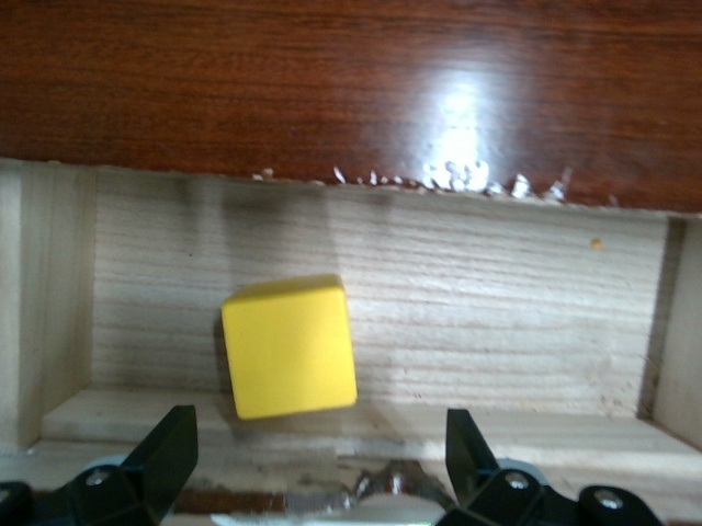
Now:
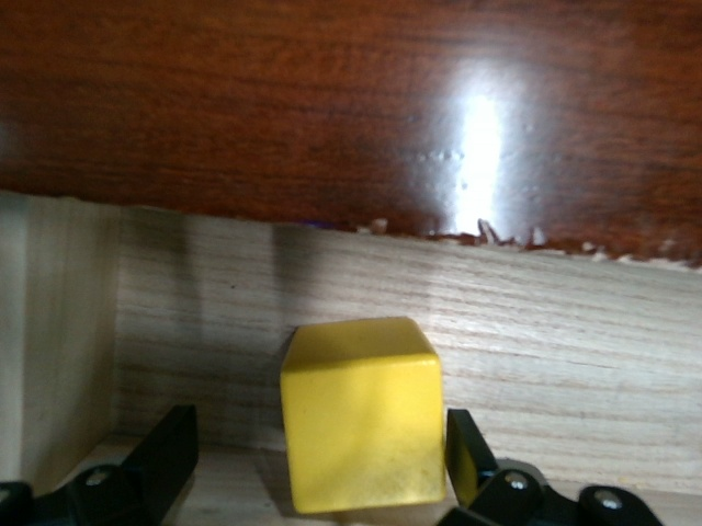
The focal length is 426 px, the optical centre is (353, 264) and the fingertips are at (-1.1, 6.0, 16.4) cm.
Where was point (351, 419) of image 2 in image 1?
[278, 341]
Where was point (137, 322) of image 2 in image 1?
[112, 287]
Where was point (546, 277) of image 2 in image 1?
[447, 237]
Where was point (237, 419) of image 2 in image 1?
[198, 366]
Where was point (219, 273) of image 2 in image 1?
[179, 243]
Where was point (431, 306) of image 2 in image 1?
[354, 264]
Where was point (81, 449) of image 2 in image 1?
[68, 389]
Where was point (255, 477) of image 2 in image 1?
[212, 407]
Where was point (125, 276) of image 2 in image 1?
[101, 249]
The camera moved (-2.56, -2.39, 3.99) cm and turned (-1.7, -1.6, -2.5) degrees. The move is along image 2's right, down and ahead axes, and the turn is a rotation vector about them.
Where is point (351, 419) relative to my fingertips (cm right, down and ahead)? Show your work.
Same point in image 1: (278, 341)
Lens distortion: small
Without the rotation = (278, 341) rotated by (1.7, 1.6, 2.5) degrees = (288, 325)
Shift in y = 325 - 419 = -94 px
Pixels from centre = 325 - 264 = 61 px
Depth = (focal length · move down - pixels from centre · move ahead) / shift = (426 · (-2.39) - 61 · 3.99) / (-94) = (-1018.14 - 243.39) / (-94) = -1261.53 / (-94) = 13.4 cm
Right of the camera = (x - centre x) · depth / focal length = (351 - 353) · 13.4 / 426 = -0.1 cm
Down from the camera = (y - centre y) · depth / focal length = (419 - 264) · 13.4 / 426 = 4.9 cm
Offset = (right, down, depth) - fingertips = (-0.1, 4.9, 13.4) - (-1.1, 6.0, 16.4) = (1.0, -1.1, -3.0) cm
If I closed now, would that point be between the fingertips? maybe
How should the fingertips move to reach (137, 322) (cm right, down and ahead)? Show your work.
Same point in image 1: (112, 287)
Lens distortion: small
Without the rotation = (112, 287) rotated by (1.7, 1.6, 2.5) degrees = (127, 264)
Shift in y = 264 - 322 = -58 px
Pixels from centre = 264 - 264 = 0 px
Depth = (focal length · move down - pixels from centre · move ahead) / shift = (426 · (-2.39) - 0 · 3.99) / (-58) = (-1018.14 - 0) / (-58) = -1018.14 / (-58) = 17.6 cm
Right of the camera = (x - centre x) · depth / focal length = (137 - 353) · 17.6 / 426 = -8.9 cm
Down from the camera = (y - centre y) · depth / focal length = (322 - 264) · 17.6 / 426 = 2.4 cm
Offset = (right, down, depth) - fingertips = (-8.9, 2.4, 17.6) - (-1.1, 6.0, 16.4) = (-7.8, -3.6, 1.2) cm
If I closed now, would that point be between the fingertips? no
